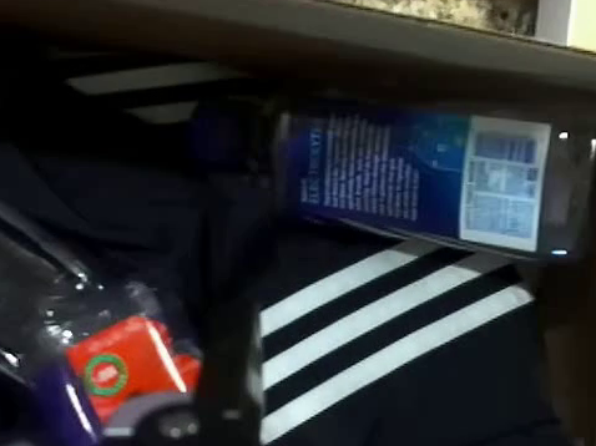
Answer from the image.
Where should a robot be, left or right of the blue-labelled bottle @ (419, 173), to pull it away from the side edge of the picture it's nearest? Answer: Left
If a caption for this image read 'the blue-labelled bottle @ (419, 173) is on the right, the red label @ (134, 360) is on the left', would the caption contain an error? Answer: No
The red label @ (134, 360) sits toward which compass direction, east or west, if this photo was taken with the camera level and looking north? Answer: West
